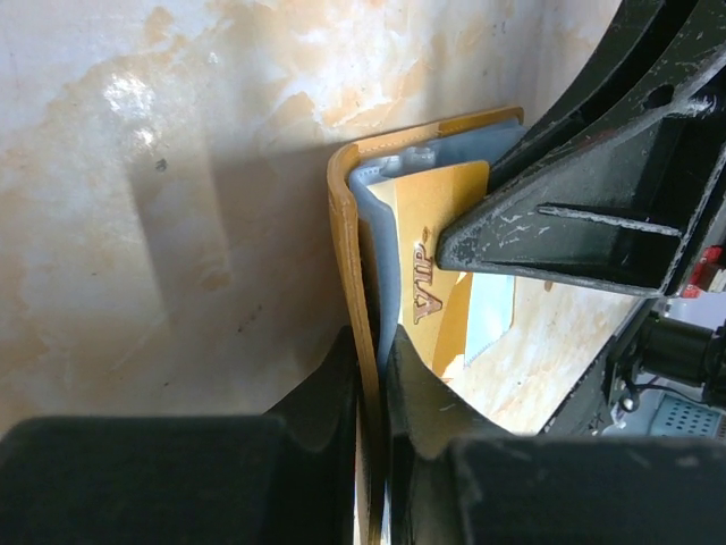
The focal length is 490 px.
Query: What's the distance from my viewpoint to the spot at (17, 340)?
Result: Around 0.089 metres.
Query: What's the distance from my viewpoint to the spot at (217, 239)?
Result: Around 0.114 metres.
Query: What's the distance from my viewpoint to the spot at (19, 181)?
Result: Around 0.083 metres.
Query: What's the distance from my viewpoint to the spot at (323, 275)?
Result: Around 0.143 metres.
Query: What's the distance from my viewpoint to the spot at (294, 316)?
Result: Around 0.138 metres.
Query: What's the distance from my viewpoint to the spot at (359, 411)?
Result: Around 0.116 metres.
